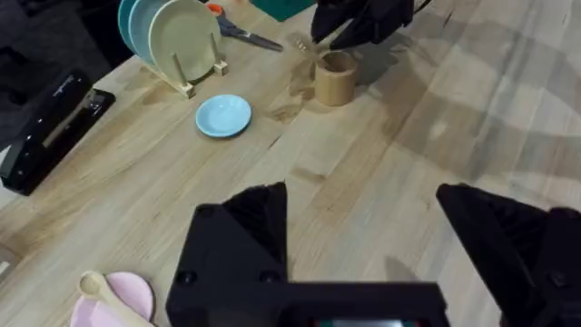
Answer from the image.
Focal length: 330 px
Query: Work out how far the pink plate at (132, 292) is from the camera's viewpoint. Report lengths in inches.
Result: 13 inches.
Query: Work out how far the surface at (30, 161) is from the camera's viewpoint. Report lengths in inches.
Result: 16 inches.
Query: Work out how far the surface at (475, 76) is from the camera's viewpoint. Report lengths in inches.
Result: 20 inches.
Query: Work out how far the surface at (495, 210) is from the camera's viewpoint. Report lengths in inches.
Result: 6 inches.
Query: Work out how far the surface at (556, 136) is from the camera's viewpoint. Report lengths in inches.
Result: 17 inches.
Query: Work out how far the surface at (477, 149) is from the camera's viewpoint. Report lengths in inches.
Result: 17 inches.
